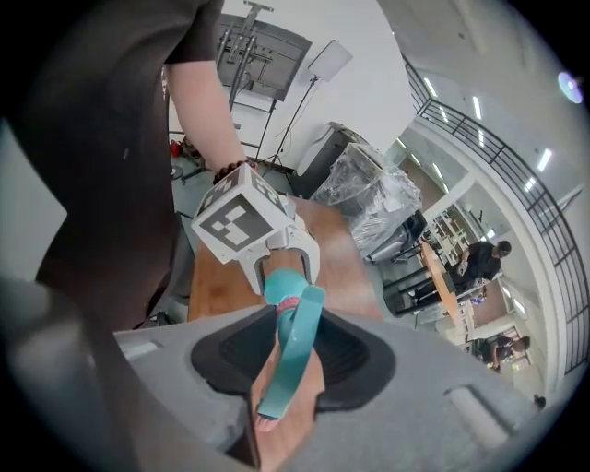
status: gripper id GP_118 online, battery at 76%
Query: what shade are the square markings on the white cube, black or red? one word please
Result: black
Query: How far does the spot at (269, 318) lie from the point of view of this shot, in cm?
Result: Roughly 9.0 cm from the viewpoint.
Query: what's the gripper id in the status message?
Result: the gripper id is GP_118.
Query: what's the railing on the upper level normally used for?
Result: stopping people from falling
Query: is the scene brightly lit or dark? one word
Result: bright
Query: Need depth of the spot at (293, 355) from the camera. [cm]
Result: 6.7 cm or so.
